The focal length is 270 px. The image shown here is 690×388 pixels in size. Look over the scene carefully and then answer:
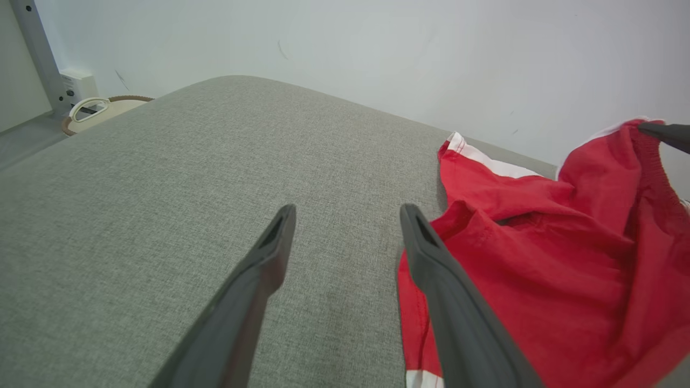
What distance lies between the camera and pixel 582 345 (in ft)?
0.507

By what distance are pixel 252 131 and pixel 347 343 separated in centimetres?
22.1

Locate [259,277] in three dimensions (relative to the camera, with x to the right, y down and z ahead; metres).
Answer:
(-0.024, 0.026, 0.073)

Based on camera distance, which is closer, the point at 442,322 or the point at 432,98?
the point at 442,322

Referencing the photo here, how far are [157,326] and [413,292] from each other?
0.150 meters

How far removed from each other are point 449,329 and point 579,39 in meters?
0.659

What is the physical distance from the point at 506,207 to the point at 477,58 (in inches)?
16.90

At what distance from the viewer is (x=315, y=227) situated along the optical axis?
19.7 centimetres

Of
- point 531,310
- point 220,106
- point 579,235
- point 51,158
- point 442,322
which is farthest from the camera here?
point 220,106

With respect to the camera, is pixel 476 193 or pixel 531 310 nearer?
pixel 531 310

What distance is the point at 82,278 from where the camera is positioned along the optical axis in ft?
0.480

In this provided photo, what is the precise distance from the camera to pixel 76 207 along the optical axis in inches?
7.01

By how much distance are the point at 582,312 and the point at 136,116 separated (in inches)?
17.24

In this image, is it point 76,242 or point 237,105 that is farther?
point 237,105

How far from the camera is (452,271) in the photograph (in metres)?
0.072

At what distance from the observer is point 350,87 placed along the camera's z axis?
1.930ft

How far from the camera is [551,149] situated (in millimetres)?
584

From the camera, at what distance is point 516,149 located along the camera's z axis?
23.53 inches

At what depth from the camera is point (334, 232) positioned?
196mm

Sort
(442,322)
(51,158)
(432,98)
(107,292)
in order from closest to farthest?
(442,322) < (107,292) < (51,158) < (432,98)

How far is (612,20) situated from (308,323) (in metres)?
0.701

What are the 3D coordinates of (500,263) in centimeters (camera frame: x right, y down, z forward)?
(10.4, 5.2, 17.3)

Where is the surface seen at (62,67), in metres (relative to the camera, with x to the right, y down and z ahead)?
(-0.746, -0.313, 0.655)
